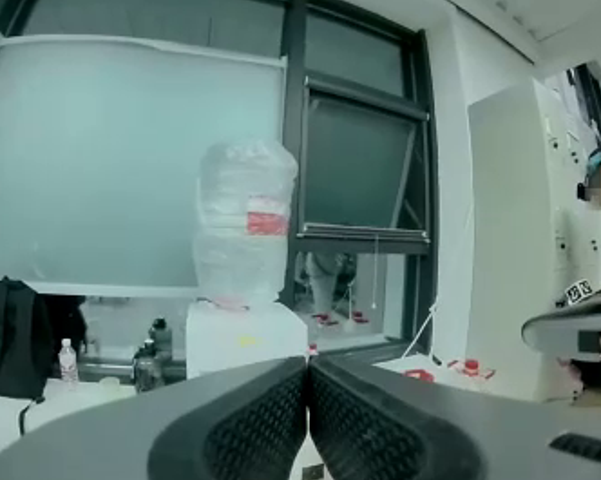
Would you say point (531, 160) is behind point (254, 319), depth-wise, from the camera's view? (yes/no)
Yes
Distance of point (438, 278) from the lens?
Estimated at 1511 millimetres.
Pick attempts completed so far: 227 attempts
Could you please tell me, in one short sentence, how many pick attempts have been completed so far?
So far, 227 pick attempts have been completed.
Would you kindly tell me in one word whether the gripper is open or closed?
Closed
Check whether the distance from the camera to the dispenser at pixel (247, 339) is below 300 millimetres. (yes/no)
No
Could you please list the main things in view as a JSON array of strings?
["water jug", "white water dispenser", "window", "white board or screen", "plastic bottle", "black bag or cloth", "white cabinet", "gripper"]
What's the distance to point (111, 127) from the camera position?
I'd say 1034 millimetres.
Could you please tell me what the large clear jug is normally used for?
Holding drinking water
